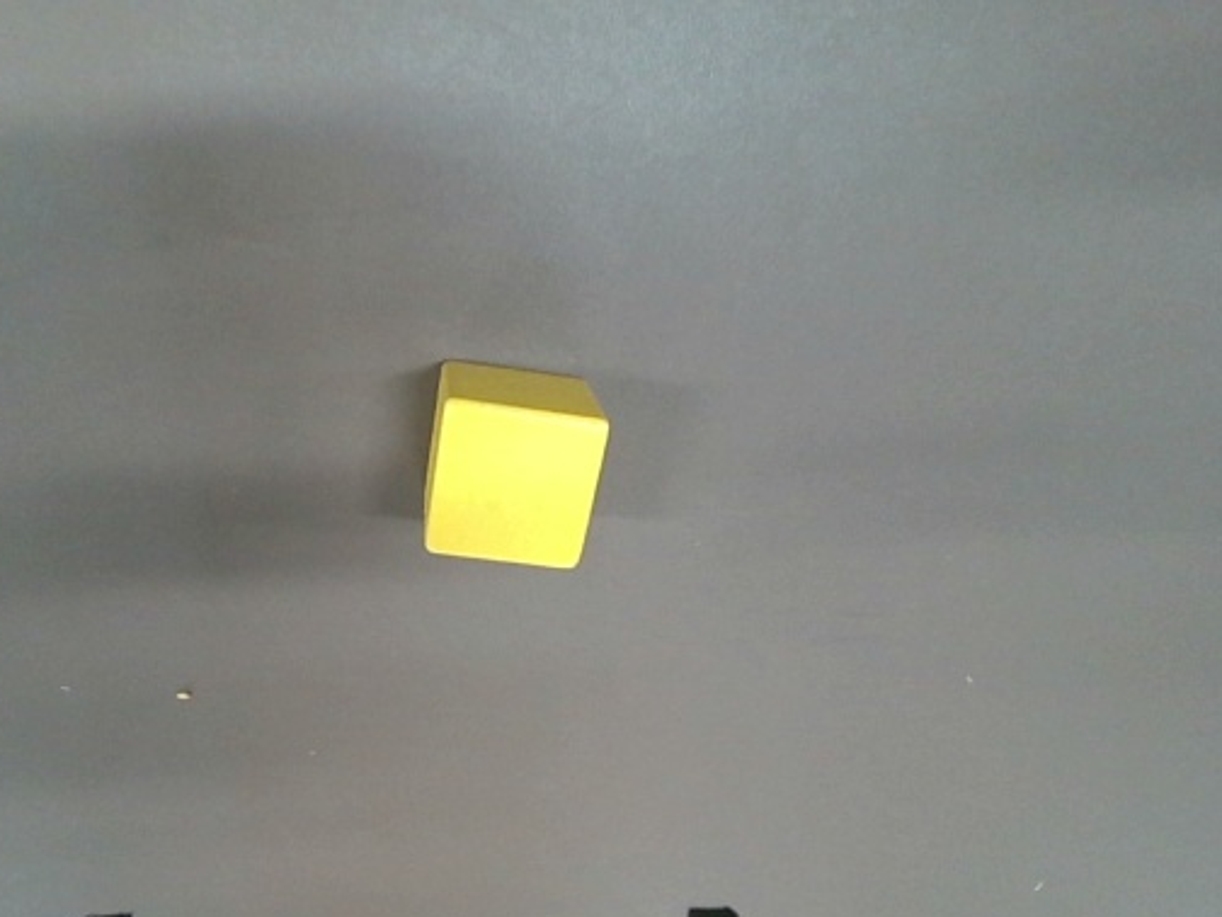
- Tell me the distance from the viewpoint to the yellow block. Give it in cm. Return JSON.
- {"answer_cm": 27.5}
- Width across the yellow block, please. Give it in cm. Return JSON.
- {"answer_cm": 4.9}
